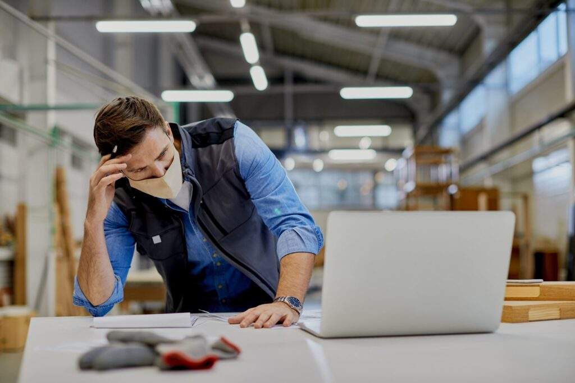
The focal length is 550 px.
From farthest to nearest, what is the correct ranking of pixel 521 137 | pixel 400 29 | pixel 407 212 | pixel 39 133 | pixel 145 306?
1. pixel 400 29
2. pixel 521 137
3. pixel 145 306
4. pixel 39 133
5. pixel 407 212

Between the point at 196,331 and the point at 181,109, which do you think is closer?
the point at 196,331

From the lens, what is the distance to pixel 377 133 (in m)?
13.2

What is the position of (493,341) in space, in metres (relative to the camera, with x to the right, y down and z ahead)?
(0.40, 0.29, 1.06)

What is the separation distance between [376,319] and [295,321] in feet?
1.08

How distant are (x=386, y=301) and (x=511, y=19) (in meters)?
10.5

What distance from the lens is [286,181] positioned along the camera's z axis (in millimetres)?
1705

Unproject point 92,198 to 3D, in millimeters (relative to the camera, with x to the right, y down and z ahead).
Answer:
(-539, 20, 1516)

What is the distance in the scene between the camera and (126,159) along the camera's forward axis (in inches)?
60.1

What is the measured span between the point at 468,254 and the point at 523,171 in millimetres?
9599

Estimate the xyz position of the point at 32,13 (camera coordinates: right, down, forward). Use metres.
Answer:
(-3.19, -2.23, 6.85)

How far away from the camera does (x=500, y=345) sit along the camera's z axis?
102 cm

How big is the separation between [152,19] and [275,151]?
442 inches

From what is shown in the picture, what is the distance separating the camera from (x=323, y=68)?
54.1 ft

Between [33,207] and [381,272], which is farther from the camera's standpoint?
[33,207]

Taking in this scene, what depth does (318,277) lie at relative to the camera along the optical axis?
7738 millimetres

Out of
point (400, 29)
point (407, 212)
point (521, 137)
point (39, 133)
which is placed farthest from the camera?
point (400, 29)

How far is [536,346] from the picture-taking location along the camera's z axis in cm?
102

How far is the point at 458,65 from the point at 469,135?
68.9 inches

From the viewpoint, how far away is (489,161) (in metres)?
11.7

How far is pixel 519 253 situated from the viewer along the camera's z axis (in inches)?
314

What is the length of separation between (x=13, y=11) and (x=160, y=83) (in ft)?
28.4

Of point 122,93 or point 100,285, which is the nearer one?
point 100,285
